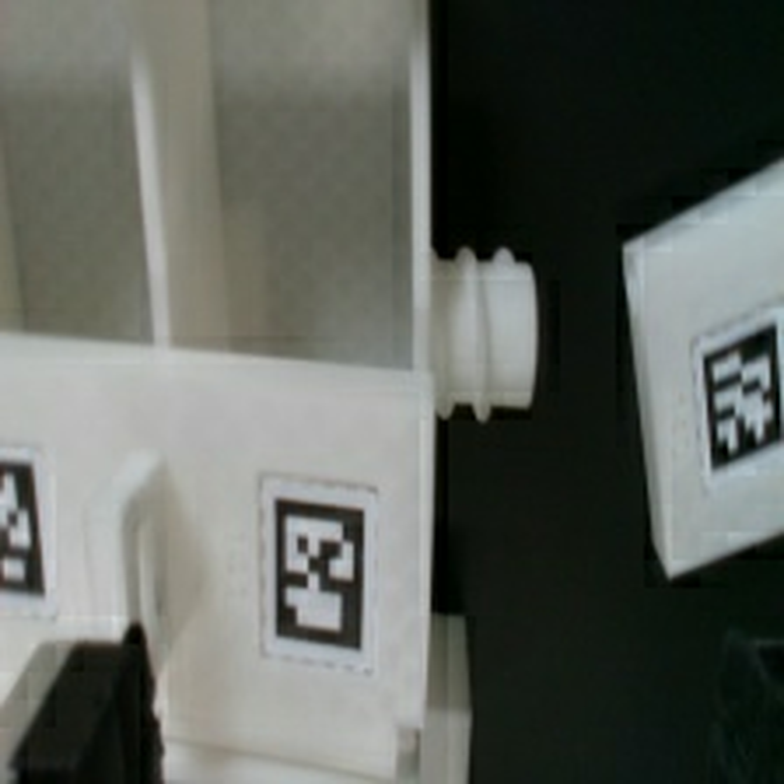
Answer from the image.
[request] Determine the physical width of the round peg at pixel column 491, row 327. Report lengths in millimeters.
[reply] It measures about 25 mm.
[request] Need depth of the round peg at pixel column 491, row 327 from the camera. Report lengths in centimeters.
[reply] 13 cm from the camera.
